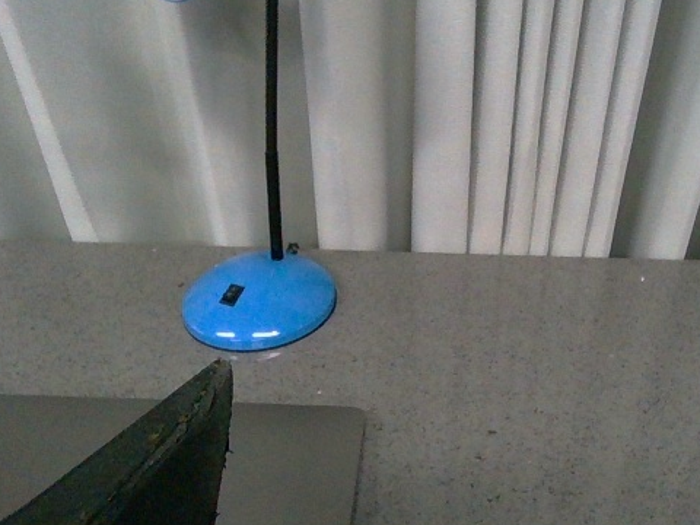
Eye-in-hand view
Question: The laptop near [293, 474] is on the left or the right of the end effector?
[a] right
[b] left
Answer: [b]

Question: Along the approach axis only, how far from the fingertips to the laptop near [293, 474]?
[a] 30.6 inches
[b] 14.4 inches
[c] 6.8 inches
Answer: [c]

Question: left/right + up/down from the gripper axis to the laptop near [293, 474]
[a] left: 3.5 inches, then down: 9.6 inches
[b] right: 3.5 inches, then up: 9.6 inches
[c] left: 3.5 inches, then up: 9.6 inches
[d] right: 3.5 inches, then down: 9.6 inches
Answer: [a]

